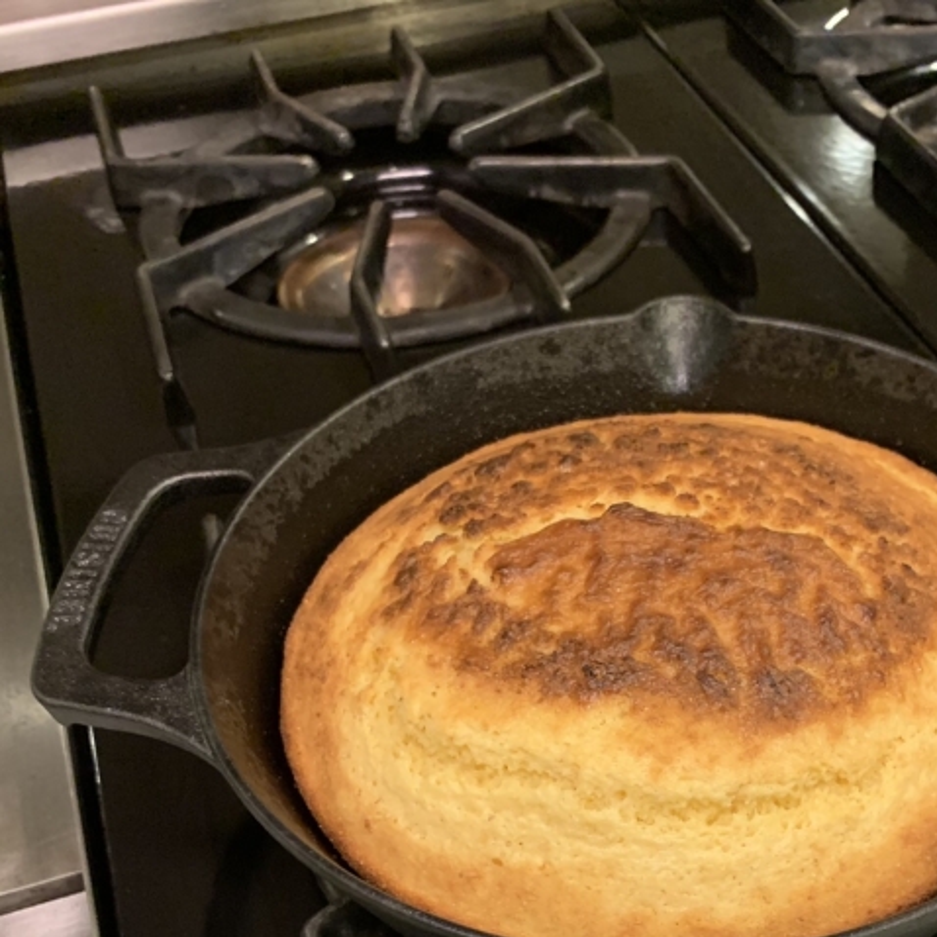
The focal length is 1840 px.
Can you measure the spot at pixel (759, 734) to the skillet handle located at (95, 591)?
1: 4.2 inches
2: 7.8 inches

2

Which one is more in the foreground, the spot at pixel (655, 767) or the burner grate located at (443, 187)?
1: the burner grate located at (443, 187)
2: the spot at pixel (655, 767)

2

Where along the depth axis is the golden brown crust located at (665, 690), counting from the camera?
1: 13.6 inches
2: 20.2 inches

2

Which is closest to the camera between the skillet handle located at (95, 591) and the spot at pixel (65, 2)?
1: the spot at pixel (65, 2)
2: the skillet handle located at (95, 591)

2

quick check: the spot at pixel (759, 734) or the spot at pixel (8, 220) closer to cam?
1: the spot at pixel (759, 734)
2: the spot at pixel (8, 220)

1

